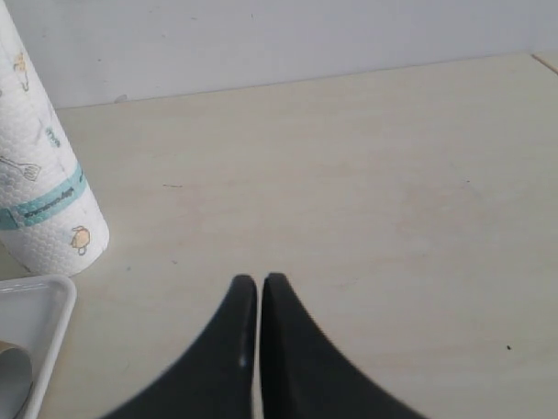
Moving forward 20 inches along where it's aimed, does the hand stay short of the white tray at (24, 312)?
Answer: no
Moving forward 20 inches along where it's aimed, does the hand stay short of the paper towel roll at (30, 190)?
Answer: no
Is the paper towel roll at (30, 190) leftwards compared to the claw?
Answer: yes
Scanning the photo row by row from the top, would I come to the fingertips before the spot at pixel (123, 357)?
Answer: yes
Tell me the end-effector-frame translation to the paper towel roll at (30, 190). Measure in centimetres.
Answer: 17.1 centimetres to the left, 5.1 centimetres down, 22.0 centimetres forward
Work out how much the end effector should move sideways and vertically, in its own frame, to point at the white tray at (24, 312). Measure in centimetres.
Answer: 19.0 centimetres to the left, 15.3 centimetres down
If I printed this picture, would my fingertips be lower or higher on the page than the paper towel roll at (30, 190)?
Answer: lower
